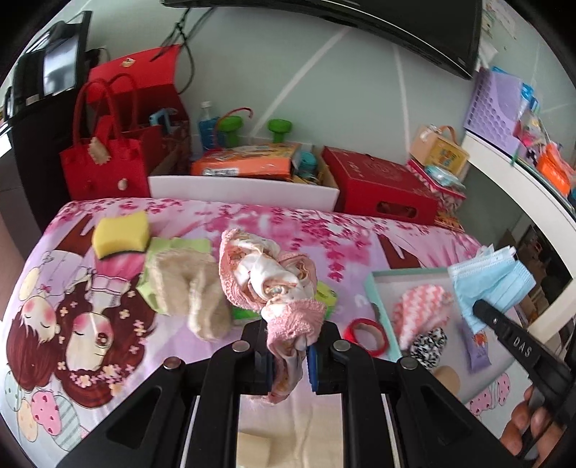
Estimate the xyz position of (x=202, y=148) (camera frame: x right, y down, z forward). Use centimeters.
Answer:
(-25.7, -30.1, 59.2)

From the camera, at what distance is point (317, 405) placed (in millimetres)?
184

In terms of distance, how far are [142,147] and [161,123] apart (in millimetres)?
184

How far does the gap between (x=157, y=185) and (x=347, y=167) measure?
1.525 ft

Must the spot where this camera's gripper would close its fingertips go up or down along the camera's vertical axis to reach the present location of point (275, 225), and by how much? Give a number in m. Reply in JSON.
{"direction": "up", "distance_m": 0.074}

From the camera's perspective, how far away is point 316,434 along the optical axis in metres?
0.160

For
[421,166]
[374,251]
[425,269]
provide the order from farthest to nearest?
[421,166], [374,251], [425,269]

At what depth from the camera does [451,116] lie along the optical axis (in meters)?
0.566

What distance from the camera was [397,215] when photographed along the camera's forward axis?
55.1 centimetres

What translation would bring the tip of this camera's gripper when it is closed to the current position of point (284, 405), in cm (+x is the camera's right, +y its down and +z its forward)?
(-0.3, 12.3, 5.1)

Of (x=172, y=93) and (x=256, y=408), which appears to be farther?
(x=172, y=93)

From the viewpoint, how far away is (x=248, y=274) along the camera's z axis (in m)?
0.094

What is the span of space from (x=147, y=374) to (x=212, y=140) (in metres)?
0.603

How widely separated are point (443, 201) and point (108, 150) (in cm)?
97.9

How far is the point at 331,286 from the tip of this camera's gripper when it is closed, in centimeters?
18.8

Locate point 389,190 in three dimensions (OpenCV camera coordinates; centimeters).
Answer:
(26.7, -14.7, 51.9)

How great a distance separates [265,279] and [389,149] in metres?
0.805

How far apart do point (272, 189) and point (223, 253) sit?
34.9 cm

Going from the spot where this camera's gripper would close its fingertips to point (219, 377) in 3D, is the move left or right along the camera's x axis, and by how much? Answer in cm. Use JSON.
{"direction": "left", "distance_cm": 2.1}

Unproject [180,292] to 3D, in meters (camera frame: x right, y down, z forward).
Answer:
(-0.103, 0.043, 0.194)

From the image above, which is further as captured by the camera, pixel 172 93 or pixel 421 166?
pixel 421 166

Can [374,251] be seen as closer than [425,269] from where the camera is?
No

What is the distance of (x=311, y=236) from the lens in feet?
1.234

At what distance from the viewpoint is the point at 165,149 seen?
445mm

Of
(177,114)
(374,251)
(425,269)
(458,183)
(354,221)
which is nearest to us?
(425,269)

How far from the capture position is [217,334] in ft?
0.665

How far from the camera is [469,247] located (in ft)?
1.491
